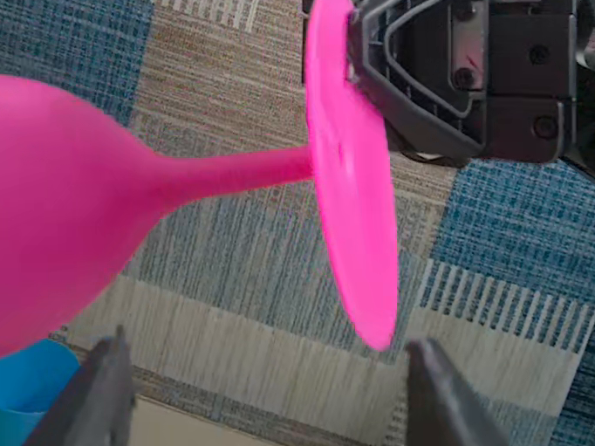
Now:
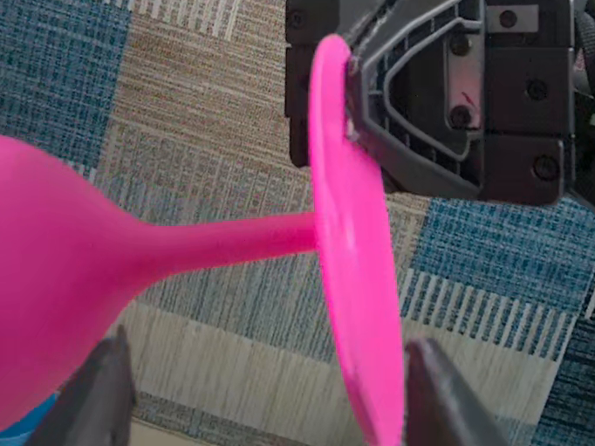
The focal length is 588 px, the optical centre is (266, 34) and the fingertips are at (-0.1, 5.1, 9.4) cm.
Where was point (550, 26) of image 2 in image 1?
out of view
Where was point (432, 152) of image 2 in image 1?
[433, 106]
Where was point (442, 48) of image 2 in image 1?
[446, 12]
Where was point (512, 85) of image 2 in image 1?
[515, 50]
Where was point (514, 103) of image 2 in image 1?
[516, 67]
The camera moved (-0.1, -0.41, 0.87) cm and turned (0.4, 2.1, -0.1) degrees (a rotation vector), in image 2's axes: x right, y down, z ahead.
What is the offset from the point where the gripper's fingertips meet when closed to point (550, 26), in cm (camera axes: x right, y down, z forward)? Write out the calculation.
Same point in image 1: out of view, so can't triangulate
Depth ≈ 20.2 cm
Right of the camera = (x - centre x) · depth / focal length = (550 - 266) · 20.2 / 588 = 9.8 cm
Down from the camera = (y - centre y) · depth / focal length = (26 - 34) · 20.2 / 588 = -0.3 cm
From the fingertips = (right, down, depth) - fingertips = (9.8, -0.3, 20.2) - (-0.1, 5.1, 9.4) = (9.9, -5.4, 10.8) cm
Would the fingertips close on that exact spot? no
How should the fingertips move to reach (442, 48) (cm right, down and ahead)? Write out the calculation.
Same point in image 1: (446, 12)
Lens distortion: small, but non-square pixels can throw off triangulation
Depth ≈ 18.8 cm
Right of the camera = (x - centre x) · depth / focal length = (442 - 266) · 18.8 / 588 = 5.6 cm
Down from the camera = (y - centre y) · depth / focal length = (48 - 34) · 18.8 / 588 = 0.4 cm
From the fingertips = (right, down, depth) - fingertips = (5.6, 0.4, 18.8) - (-0.1, 5.1, 9.4) = (5.7, -4.7, 9.4) cm
Would the fingertips close on that exact spot? no
